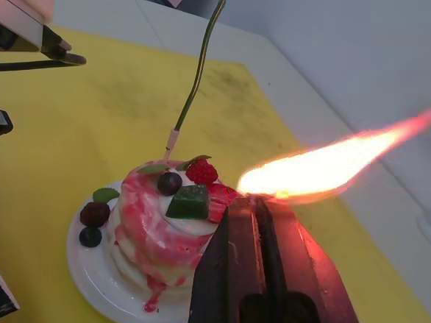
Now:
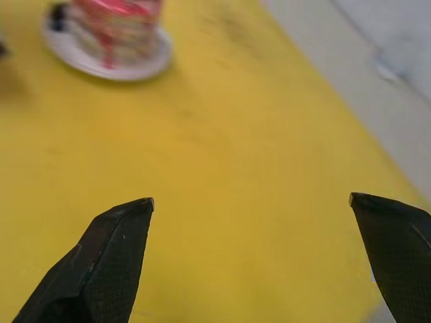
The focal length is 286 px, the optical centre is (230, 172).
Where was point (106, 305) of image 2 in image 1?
on the gripper
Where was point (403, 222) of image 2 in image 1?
on the gripper
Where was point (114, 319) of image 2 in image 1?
on the gripper
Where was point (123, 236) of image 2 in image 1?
on the gripper
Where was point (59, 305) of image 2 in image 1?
on the gripper
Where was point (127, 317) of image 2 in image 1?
on the gripper
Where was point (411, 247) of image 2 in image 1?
on the gripper
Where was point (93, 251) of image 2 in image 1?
on the gripper
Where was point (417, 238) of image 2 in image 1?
on the gripper
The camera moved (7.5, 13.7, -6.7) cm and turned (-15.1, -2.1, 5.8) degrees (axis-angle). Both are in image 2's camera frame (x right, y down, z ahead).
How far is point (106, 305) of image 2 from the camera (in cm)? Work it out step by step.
In image 1: it moves with the camera, so can't triangulate
Estimated depth ≈ 6.5 cm
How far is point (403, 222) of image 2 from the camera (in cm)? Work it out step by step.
In image 1: it moves with the camera, so can't triangulate
Estimated depth ≈ 7.4 cm
